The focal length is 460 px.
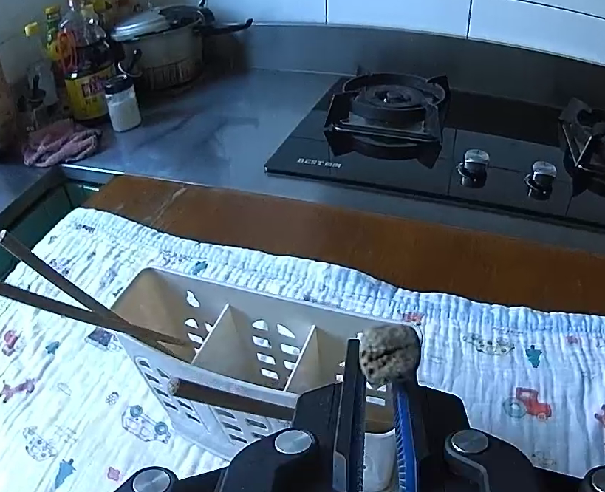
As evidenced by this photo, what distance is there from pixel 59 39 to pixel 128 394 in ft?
2.696

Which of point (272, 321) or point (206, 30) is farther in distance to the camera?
point (206, 30)

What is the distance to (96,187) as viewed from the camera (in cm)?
79.7

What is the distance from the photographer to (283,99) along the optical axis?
92.1 centimetres

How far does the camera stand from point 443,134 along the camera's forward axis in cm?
76.9

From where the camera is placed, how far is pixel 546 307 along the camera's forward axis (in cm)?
43.4

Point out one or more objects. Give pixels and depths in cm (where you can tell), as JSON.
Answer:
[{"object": "white three-compartment caddy", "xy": [153, 293], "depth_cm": 31.7}, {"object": "black gas hob", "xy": [493, 168], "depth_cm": 68.1}, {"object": "cartoon-print cloth", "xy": [522, 367], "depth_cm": 37.9}, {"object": "pot", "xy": [160, 49], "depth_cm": 94.2}, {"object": "wooden chopstick", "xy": [27, 301]}]

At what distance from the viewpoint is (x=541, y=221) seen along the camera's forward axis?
1.891 feet

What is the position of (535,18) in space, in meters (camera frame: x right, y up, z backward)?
(0.480, 0.492, -0.792)

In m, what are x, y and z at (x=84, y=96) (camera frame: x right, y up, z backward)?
(-0.478, 0.313, -0.864)

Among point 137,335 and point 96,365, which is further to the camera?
point 96,365

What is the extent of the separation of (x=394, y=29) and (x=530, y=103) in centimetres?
34.4

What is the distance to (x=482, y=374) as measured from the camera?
0.381 m

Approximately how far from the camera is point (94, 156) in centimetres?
80.2

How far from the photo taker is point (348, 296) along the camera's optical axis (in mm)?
467

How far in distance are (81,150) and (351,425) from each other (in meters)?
0.870

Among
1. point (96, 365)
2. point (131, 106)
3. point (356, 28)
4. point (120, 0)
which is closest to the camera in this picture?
point (96, 365)

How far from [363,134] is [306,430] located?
2.401 ft
